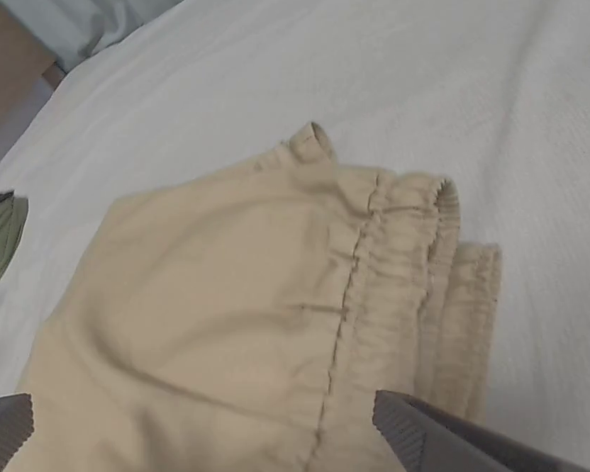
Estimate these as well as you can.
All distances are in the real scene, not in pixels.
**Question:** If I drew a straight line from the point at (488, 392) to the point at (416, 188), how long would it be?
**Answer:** 7.9 cm

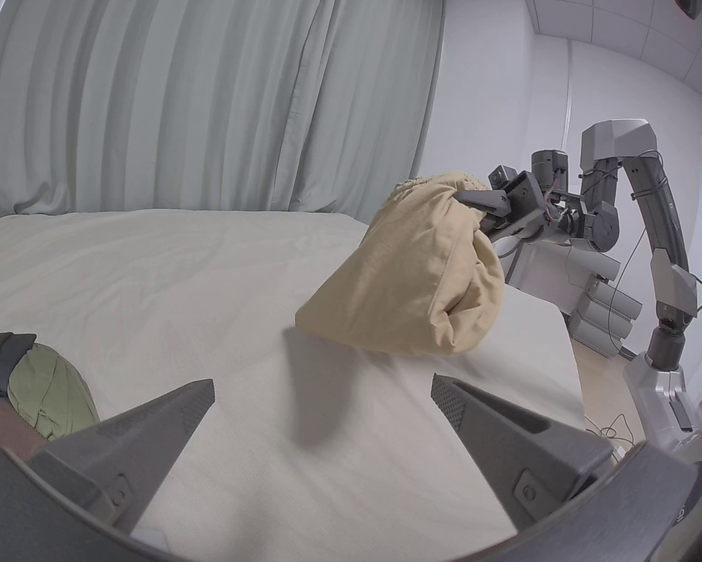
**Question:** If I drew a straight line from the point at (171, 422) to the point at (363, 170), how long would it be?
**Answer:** 174.4 cm

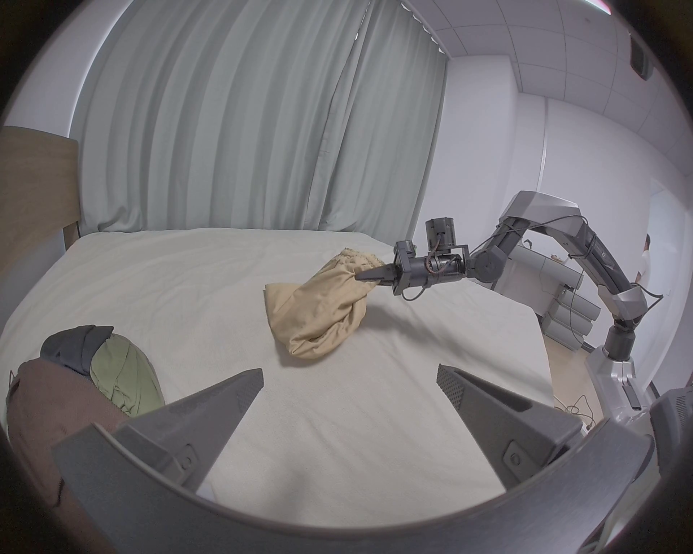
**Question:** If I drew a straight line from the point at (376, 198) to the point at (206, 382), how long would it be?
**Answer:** 169.4 cm

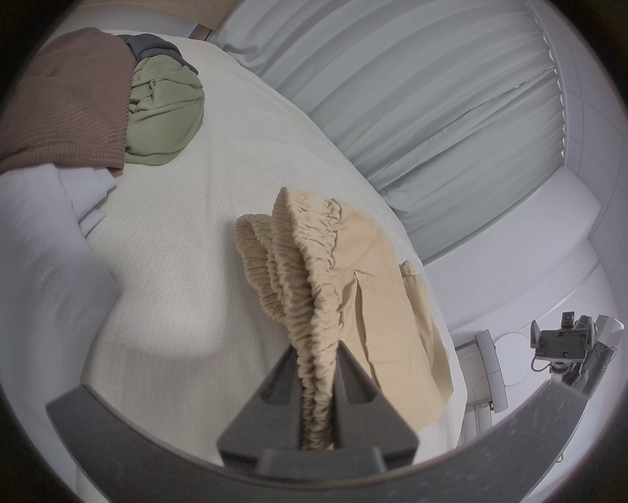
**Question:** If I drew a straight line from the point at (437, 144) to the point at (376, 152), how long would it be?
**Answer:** 44.1 cm

